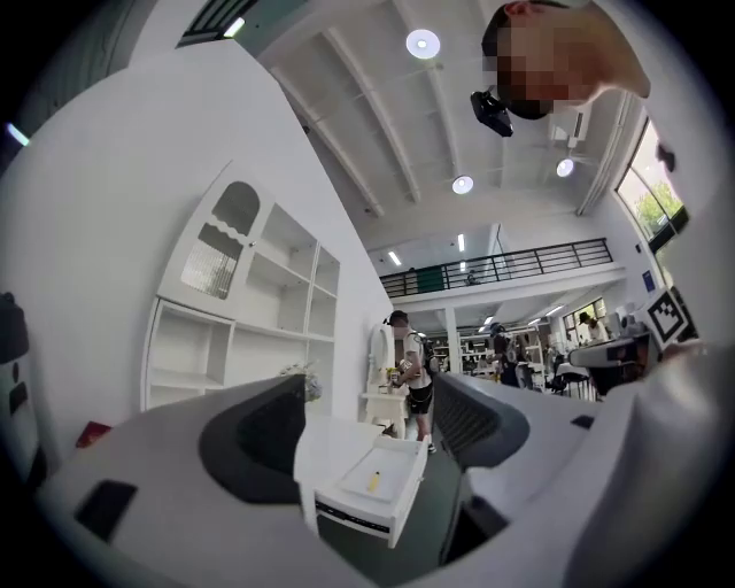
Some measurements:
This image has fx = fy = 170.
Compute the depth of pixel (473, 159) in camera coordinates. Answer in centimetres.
399cm.
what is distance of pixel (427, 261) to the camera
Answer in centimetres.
664cm.
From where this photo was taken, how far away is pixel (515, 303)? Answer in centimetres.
413cm.
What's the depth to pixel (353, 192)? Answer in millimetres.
5184mm.
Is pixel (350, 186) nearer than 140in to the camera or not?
No.
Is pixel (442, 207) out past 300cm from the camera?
Yes.
